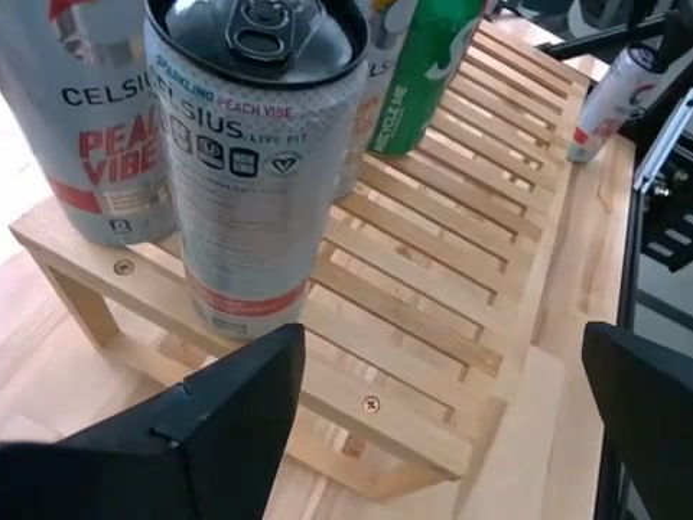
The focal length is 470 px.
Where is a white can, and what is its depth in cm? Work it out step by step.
Position in the image: (612, 106)
Edges: (574, 160), (654, 51)
Size in pixels = sqrt((654 - 574)^2 + (160 - 51)^2) = 135 px
True size: about 15.5 cm
Distance = focal length * true size / size in pixels = 470 * 15.5 / 135 = 54.0 cm
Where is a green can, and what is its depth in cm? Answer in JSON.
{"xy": [404, 103], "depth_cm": 28.7}
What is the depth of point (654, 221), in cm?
78.8
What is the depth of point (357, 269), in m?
0.278
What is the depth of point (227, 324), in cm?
20.4
